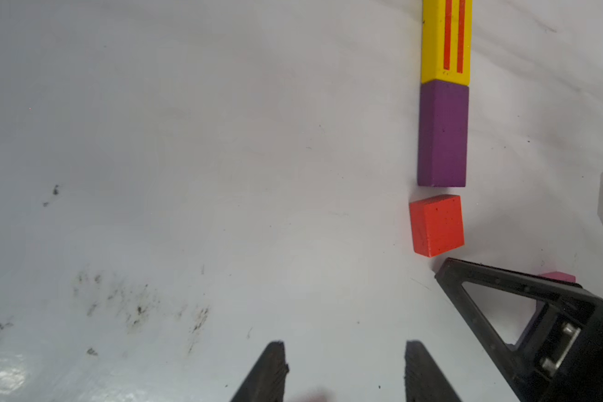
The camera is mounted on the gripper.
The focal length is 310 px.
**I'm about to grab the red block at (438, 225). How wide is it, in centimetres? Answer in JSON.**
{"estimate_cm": 3.2}

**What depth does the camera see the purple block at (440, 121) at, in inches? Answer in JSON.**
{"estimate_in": 7.2}

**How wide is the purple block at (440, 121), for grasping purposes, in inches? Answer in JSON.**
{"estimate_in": 1.2}

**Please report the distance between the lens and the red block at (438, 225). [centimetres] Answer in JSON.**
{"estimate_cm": 18.5}

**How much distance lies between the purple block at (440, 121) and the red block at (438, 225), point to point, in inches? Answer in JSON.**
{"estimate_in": 2.3}

